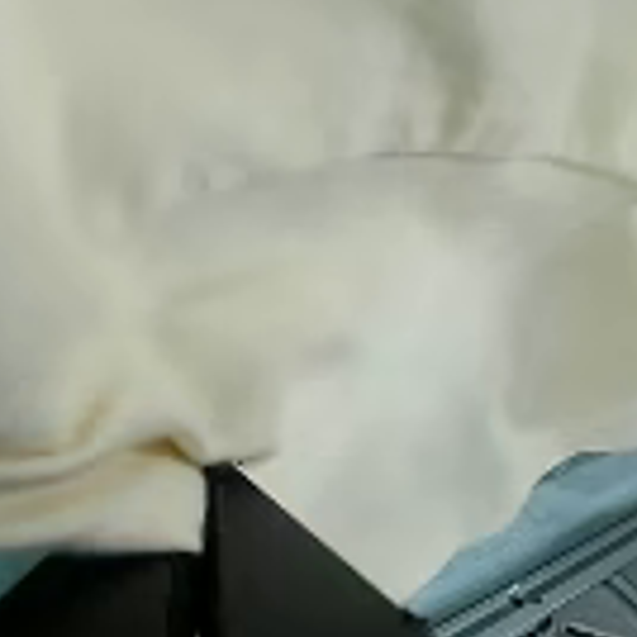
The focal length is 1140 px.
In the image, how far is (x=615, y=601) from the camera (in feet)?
1.37

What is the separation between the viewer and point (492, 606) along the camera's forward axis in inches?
15.08

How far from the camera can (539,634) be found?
39.7 cm

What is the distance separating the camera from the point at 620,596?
1.379ft

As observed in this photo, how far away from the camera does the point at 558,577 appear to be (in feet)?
1.36

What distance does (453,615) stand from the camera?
0.37 meters
